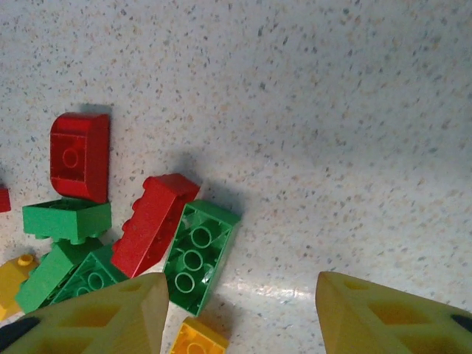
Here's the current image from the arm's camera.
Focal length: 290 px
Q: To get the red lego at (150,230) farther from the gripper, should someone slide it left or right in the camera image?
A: left
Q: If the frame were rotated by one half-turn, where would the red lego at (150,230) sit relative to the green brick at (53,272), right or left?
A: left
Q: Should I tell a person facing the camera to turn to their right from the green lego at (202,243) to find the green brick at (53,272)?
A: yes
